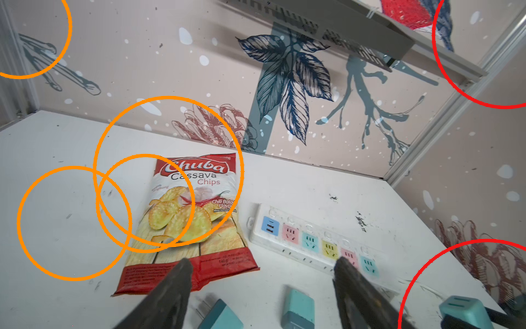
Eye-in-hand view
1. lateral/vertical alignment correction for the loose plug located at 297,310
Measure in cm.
5 centimeters right / 21 centimeters down.
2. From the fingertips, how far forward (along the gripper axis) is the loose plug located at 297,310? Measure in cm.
9 centimeters.
